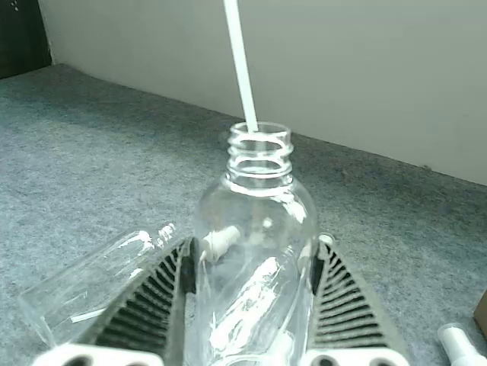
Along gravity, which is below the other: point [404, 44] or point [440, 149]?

point [440, 149]

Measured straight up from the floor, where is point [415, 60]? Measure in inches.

4.8

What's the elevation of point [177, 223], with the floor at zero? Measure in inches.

0.0

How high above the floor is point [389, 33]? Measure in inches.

5.7

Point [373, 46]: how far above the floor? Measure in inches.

5.0

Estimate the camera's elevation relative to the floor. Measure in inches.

8.4

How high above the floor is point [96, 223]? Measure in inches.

0.0

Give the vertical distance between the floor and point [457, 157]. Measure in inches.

0.9

